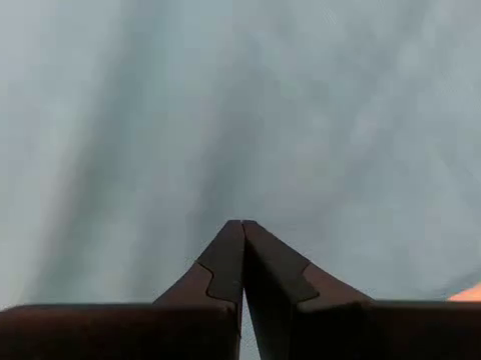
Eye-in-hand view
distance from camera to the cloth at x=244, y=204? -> 12.9 cm.
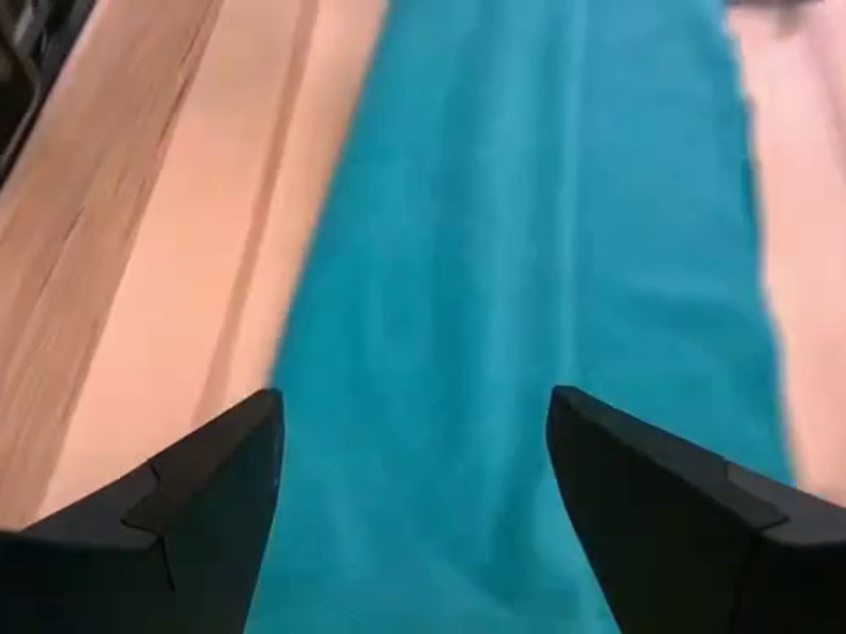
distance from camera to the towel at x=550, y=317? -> 22.8 cm.
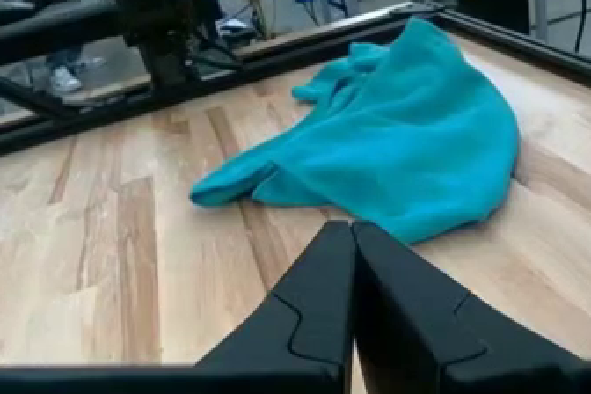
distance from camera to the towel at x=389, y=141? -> 45.8 cm.
